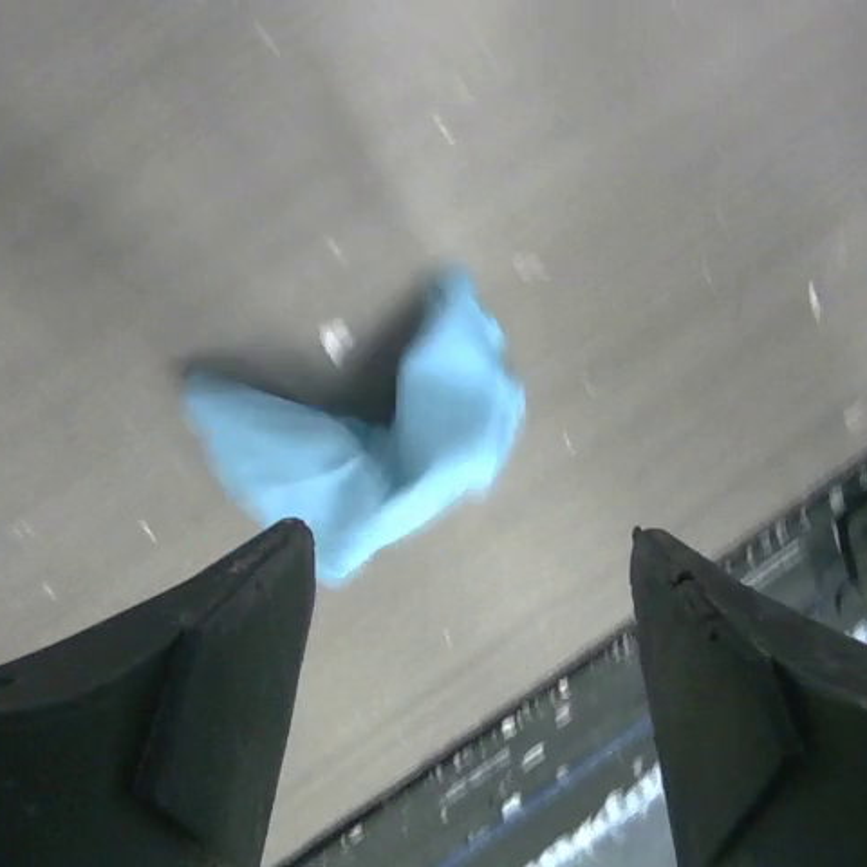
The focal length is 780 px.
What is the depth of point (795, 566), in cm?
37.7
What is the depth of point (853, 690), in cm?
6.7
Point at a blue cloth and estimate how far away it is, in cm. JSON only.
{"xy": [356, 477], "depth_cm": 21.2}
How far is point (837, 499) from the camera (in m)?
0.37
